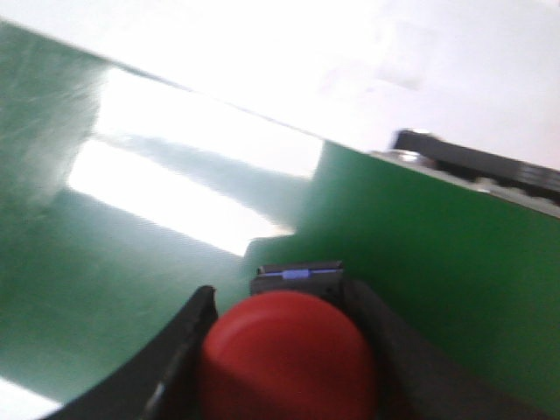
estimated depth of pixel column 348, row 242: 190 mm
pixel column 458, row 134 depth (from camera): 267 mm
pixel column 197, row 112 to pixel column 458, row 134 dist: 163 mm
